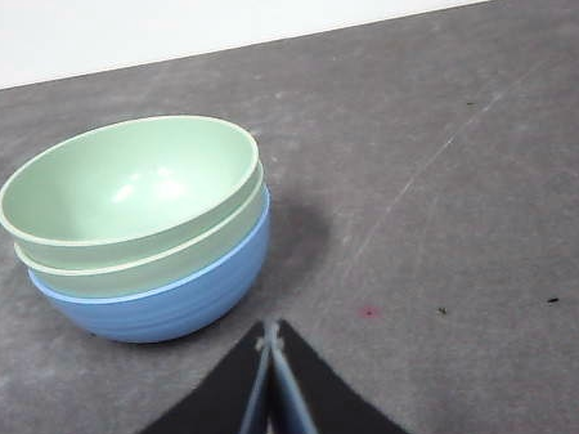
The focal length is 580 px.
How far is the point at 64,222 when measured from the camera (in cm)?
33.4

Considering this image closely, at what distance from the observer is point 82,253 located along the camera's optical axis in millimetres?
255

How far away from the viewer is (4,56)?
2.607 ft

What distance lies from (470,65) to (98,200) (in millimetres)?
384

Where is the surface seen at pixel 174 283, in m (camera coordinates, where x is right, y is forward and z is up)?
(-0.054, 0.271, -0.032)

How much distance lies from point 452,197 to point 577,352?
0.142 m

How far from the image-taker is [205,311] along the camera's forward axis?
0.957 ft

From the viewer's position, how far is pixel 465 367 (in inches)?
10.55

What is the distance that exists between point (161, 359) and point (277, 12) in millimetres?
554

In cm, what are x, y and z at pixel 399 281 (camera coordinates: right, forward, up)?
(6.1, 32.5, -3.6)

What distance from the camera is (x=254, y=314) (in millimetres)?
325

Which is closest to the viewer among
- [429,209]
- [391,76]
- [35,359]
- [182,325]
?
[182,325]

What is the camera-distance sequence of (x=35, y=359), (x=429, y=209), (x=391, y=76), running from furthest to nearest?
(x=391, y=76), (x=429, y=209), (x=35, y=359)

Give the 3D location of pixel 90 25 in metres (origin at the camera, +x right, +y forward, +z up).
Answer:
(-0.263, 0.765, 0.254)

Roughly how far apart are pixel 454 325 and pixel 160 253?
0.487 feet

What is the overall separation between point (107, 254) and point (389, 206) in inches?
7.90

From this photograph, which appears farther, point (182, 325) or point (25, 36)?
point (25, 36)

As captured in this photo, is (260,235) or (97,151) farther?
(97,151)

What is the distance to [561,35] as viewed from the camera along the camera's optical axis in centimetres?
57.7

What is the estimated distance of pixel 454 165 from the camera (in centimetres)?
41.6

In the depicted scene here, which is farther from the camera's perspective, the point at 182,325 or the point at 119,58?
the point at 119,58

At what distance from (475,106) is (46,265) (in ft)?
1.188

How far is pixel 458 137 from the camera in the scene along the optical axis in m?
0.449
